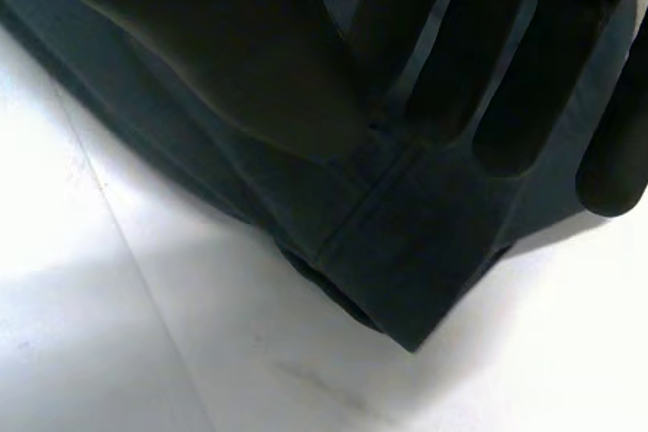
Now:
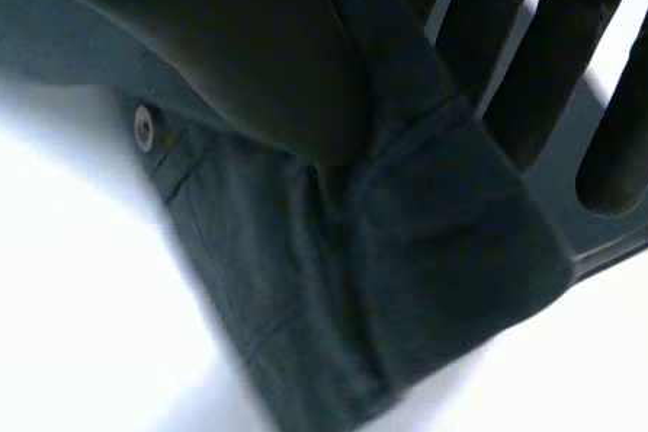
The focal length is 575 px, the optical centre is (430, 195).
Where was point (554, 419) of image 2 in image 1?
out of view
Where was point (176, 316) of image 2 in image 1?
out of view
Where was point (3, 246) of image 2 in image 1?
out of view
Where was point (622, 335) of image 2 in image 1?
out of view
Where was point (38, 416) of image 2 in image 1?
out of view
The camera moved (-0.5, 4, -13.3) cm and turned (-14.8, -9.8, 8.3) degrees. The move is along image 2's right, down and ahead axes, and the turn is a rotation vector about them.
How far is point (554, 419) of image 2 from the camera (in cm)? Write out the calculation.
Match in image 1: out of view, so can't triangulate
Depth ~ 25.3 cm
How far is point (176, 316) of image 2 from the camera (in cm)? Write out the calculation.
Match in image 1: out of view, so can't triangulate
Depth ~ 21.5 cm
